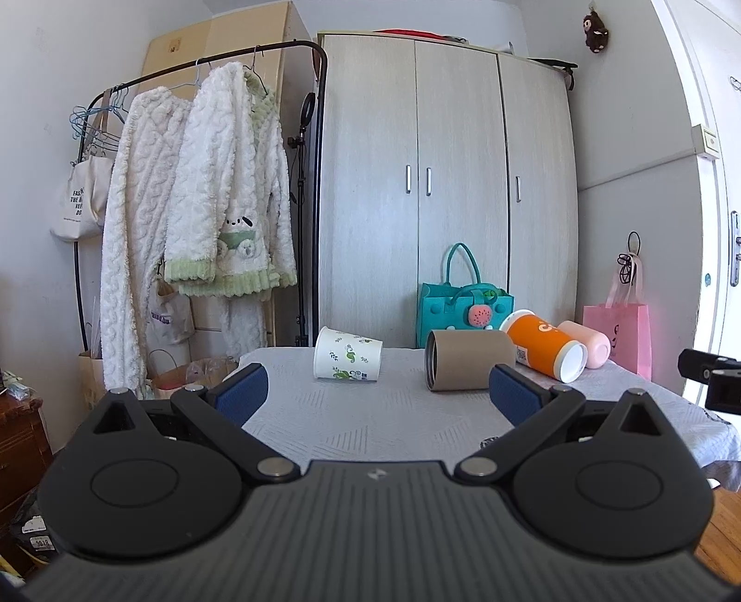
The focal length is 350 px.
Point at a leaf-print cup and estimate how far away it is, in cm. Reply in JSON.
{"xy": [348, 360], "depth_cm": 41.8}
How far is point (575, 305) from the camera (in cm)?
128.3
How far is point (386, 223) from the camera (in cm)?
116.1
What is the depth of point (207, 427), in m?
0.072
